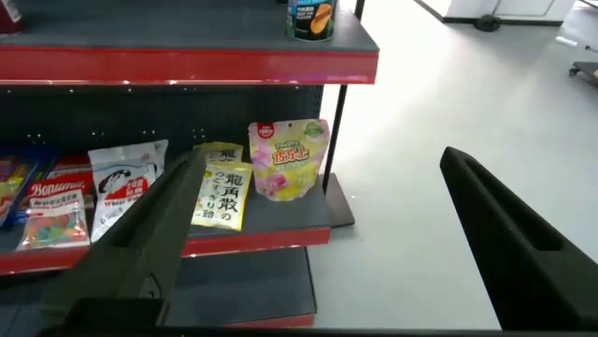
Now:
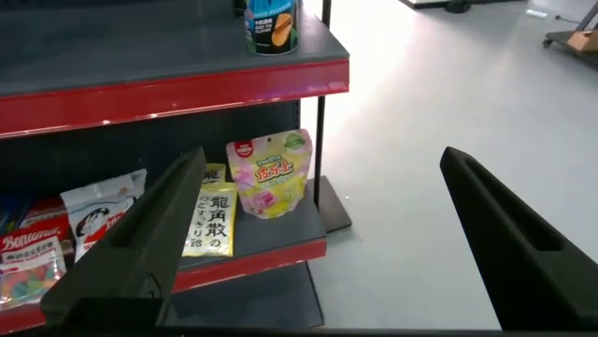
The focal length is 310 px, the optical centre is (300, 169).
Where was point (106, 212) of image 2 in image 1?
[127, 174]
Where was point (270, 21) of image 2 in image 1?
[312, 9]
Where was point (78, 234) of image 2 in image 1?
[101, 191]
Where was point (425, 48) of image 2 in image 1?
[449, 62]
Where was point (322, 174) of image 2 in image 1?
[332, 171]
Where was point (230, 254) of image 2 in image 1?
[238, 228]
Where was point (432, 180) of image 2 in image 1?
[439, 188]
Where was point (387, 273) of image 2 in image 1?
[383, 275]
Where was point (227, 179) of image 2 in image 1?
[243, 159]
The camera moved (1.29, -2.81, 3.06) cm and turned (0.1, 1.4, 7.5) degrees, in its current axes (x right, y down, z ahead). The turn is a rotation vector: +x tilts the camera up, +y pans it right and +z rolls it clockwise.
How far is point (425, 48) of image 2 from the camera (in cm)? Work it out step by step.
Match in image 1: (449, 62)
Lens distortion: small
Corrected for the turn = (449, 62) rotated by (-0.1, -1.4, -7.5) degrees = (425, 46)
Parallax in y = 46 - 48 = -2 px, too small to triangulate
Estimated depth ≈ 243.6 cm
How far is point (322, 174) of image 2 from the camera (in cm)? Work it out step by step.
Match in image 1: (332, 171)
Lens distortion: small
Corrected for the turn = (332, 171) rotated by (-0.1, -1.4, -7.5) degrees = (324, 168)
Parallax in y = 168 - 174 = -6 px, too small to triangulate
Estimated depth ≈ 149.9 cm
